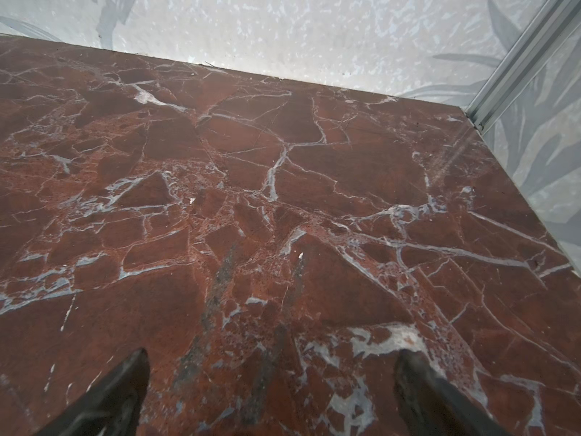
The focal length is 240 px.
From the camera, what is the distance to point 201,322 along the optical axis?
15.1cm

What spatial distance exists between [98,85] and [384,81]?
0.408 m

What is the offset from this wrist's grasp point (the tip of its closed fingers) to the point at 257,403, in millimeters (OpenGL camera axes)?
(-9, -44, -40)

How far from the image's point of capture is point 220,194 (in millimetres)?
214

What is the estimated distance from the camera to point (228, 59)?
380 millimetres

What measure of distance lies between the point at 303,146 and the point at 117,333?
0.747 feet

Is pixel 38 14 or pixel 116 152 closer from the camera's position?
pixel 116 152

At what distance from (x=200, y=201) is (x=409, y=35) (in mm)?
374

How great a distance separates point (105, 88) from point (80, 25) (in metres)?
0.167

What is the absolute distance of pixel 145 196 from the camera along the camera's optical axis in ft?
0.650

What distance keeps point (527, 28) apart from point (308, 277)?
0.448m

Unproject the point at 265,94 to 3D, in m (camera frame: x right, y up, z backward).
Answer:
(-0.035, 0.154, -0.327)

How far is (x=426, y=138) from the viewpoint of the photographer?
327 mm

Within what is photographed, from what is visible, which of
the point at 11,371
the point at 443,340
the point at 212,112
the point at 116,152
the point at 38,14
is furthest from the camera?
the point at 38,14

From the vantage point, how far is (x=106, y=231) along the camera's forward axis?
6.82 inches

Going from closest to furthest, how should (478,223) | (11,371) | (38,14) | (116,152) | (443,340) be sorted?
(11,371)
(443,340)
(116,152)
(478,223)
(38,14)

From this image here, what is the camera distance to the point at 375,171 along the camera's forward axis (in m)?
0.271

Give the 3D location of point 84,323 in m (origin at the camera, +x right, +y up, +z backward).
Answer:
(-0.125, -0.060, -0.137)

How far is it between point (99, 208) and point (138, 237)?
0.044m

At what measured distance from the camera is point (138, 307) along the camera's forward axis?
0.148 metres

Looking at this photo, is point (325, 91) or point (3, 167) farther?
point (325, 91)

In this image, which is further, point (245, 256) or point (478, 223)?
point (478, 223)

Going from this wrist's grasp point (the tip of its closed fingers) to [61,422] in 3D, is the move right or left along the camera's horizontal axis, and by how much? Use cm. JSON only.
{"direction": "left", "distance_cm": 4.8}

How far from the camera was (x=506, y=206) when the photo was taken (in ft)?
0.898

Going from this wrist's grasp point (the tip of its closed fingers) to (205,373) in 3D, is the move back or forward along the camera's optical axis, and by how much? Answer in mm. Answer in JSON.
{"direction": "forward", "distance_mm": 42}

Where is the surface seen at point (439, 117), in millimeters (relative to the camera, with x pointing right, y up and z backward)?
(207, 131, -366)

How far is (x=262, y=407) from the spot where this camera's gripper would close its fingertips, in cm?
6.1
